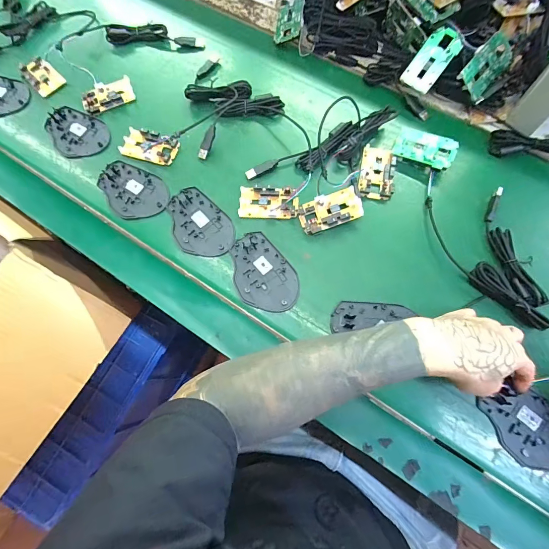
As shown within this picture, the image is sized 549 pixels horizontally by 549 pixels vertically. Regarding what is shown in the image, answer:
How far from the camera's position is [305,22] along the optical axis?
1.698 ft

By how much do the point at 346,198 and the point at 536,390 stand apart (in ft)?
0.998

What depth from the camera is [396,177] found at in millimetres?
438

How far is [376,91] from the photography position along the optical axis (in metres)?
0.494

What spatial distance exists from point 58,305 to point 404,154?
523 mm

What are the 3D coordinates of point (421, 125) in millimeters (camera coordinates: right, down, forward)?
(218, -220, 479)

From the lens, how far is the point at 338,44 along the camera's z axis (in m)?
0.510

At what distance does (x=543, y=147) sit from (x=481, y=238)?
164 millimetres

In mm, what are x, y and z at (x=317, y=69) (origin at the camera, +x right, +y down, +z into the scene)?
(69, -331, 524)

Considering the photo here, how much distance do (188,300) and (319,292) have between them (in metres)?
0.161

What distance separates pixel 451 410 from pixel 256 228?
31.4 cm

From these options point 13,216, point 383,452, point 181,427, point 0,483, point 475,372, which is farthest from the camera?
point 13,216

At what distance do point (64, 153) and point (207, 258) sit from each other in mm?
286

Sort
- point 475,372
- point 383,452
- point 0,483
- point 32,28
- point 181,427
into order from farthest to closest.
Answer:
point 32,28, point 0,483, point 383,452, point 475,372, point 181,427

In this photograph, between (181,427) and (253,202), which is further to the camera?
(253,202)

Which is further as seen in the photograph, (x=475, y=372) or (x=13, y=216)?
(x=13, y=216)

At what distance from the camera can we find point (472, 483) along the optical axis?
12.90 inches

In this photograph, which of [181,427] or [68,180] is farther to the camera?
[68,180]

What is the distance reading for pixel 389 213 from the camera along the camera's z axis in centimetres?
43.5

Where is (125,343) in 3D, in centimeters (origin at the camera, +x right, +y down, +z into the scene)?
(-36.6, 17.0, 79.5)

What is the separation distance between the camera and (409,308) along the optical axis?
38.8cm

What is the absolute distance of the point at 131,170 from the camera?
0.468 m

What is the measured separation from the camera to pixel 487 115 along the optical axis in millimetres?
464
